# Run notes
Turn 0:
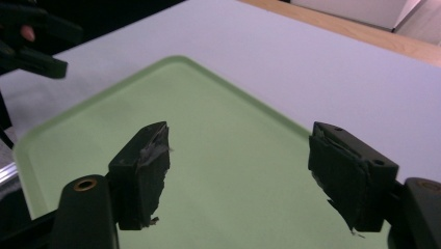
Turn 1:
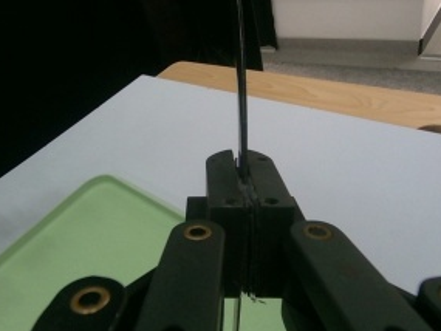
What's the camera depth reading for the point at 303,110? approx. 0.473 m
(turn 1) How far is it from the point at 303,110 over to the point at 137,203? approx. 0.260 m
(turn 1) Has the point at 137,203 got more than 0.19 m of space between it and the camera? yes
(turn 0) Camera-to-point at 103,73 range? approx. 0.389 m
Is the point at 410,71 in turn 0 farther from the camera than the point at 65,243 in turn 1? no
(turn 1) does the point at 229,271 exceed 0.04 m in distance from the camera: yes
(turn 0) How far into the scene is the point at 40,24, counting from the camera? approx. 0.300 m
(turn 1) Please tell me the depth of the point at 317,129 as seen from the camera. approx. 0.437 m
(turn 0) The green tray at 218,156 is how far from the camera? approx. 0.258 m
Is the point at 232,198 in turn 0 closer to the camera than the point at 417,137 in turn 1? yes
